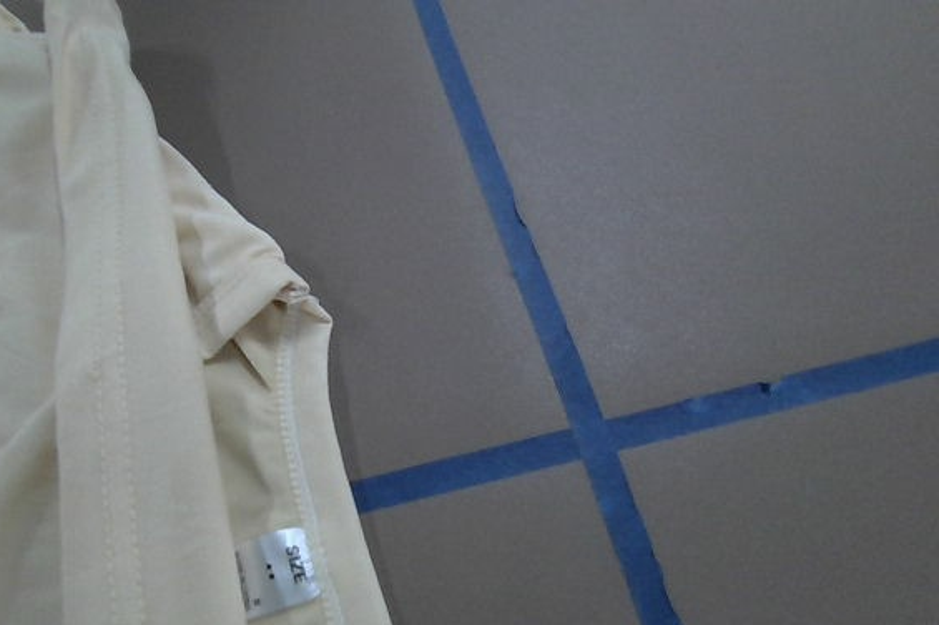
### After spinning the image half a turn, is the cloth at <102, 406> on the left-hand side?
no

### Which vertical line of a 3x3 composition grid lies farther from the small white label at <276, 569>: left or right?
right

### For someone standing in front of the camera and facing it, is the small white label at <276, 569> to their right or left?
right

